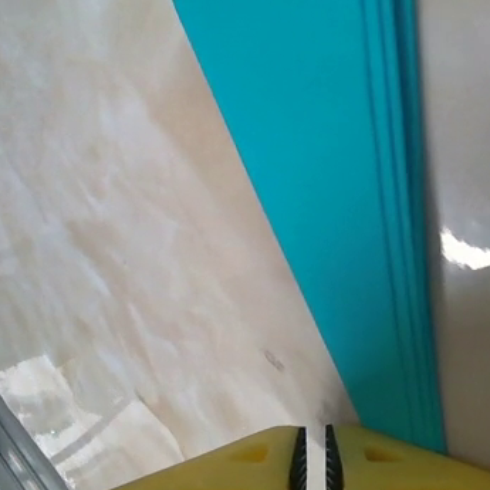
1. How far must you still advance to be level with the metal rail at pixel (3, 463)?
14.5 cm along the approach axis.
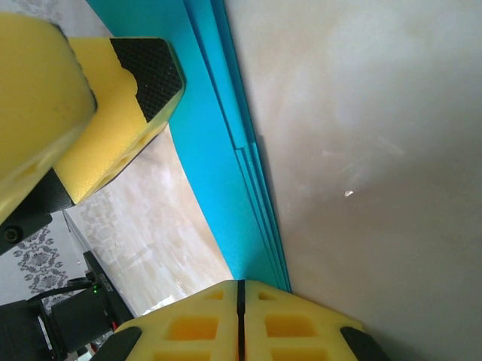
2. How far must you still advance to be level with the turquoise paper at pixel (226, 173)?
1.0 cm along the approach axis.
